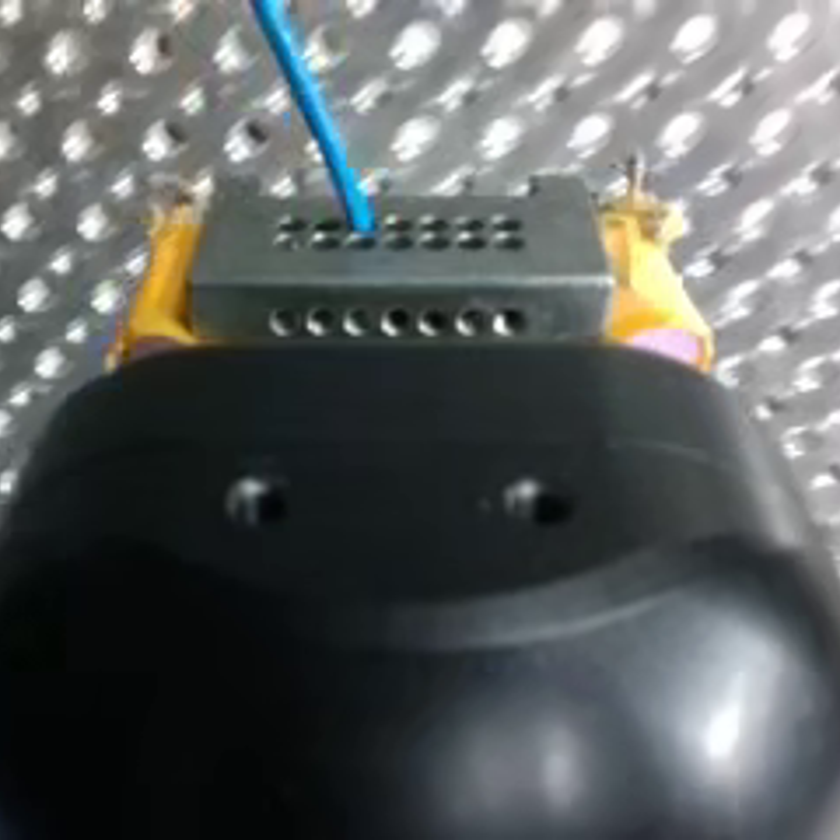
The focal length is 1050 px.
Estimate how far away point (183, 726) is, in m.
0.07
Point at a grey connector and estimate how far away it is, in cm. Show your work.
Pixel: (481, 267)
Endpoints: (197, 259), (607, 259)
Size in the image = 607 - 197 = 410 px
True size ≈ 4.7 cm
Depth = focal length · true size / size in the image = 1050 · 4.7 / 410 = 12.0 cm
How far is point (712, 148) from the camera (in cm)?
23.9
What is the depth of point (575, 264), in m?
0.12
